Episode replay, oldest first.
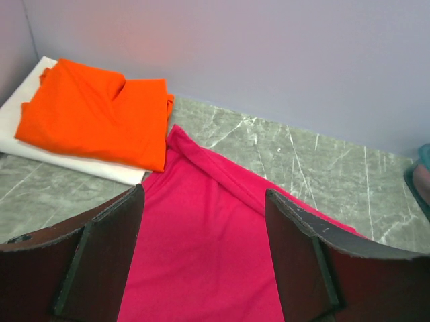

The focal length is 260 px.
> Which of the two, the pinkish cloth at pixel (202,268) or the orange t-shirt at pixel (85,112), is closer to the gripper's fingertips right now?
the pinkish cloth
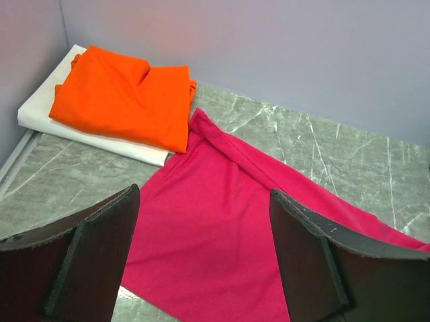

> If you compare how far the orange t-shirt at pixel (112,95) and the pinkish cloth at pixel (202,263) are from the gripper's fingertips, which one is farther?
the orange t-shirt
